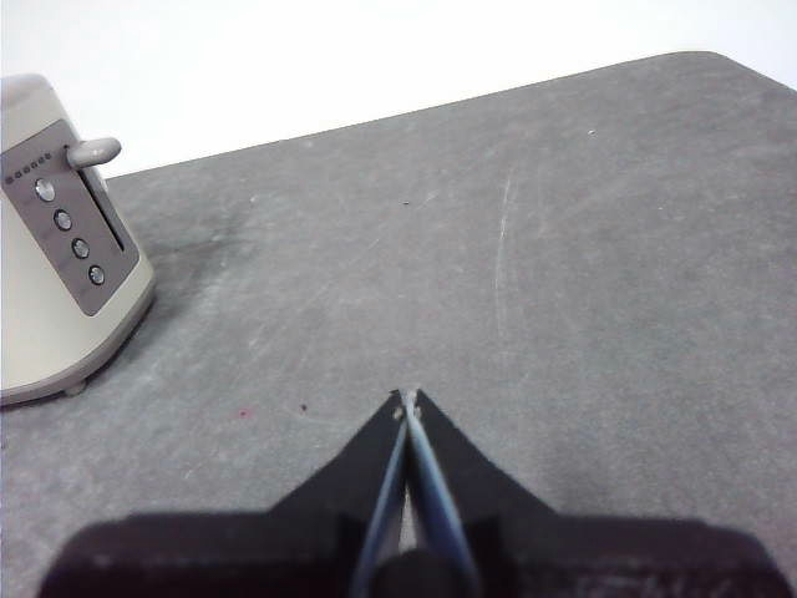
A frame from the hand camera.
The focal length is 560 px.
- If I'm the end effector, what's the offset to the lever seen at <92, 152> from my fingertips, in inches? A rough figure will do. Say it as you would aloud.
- Left: eight inches, up: one inch and forward: ten inches.
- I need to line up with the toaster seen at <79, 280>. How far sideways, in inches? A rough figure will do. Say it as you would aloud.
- Left: eight inches.
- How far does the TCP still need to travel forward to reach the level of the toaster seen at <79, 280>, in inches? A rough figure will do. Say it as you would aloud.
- Nine inches.
